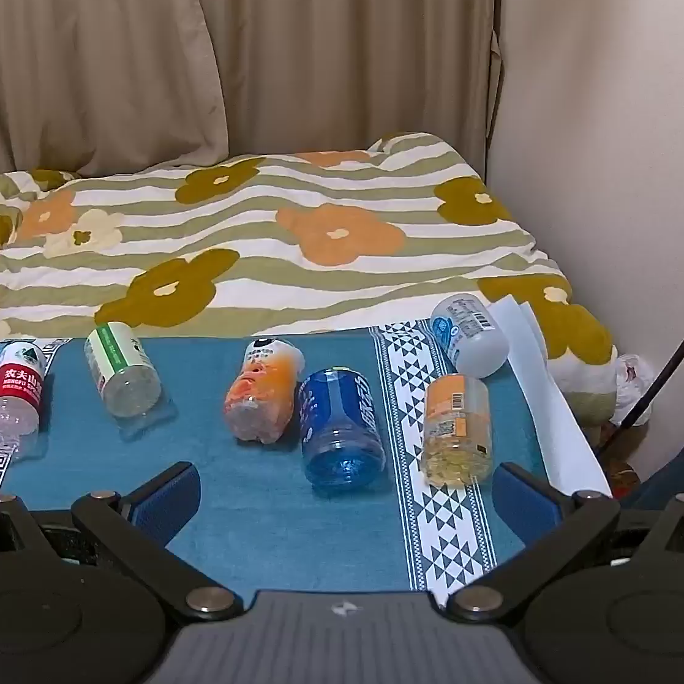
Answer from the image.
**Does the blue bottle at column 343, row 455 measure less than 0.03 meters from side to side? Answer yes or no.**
No.

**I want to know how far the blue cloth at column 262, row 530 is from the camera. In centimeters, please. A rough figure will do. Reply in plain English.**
The z-distance from the camera to the blue cloth at column 262, row 530 is 35 centimeters.

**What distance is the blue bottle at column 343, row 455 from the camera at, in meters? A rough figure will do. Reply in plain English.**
From the lens, the blue bottle at column 343, row 455 is about 0.34 meters away.

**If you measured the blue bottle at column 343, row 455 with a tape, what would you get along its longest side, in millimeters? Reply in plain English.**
The longest side of the blue bottle at column 343, row 455 is approximately 100 millimeters.

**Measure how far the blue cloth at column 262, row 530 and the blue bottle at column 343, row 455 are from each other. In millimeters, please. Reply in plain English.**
A string stretched from the blue cloth at column 262, row 530 to the blue bottle at column 343, row 455 would measure 92 millimeters.

